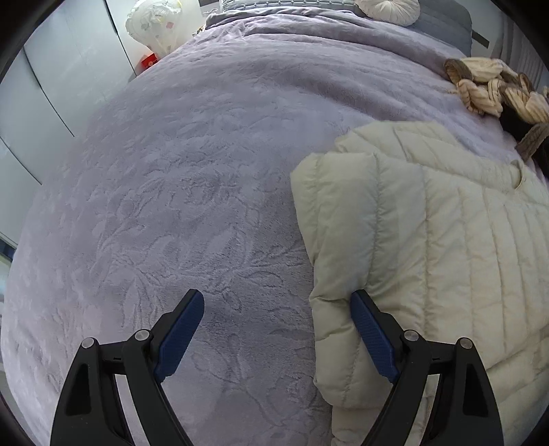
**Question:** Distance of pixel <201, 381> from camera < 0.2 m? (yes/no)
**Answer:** yes

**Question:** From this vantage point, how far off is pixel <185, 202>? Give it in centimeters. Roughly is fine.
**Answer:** approximately 18 cm

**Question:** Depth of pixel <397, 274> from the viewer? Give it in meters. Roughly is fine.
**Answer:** approximately 0.10 m

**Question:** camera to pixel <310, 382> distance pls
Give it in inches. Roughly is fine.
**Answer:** approximately 4 in

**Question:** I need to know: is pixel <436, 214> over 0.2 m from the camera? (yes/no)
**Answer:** no

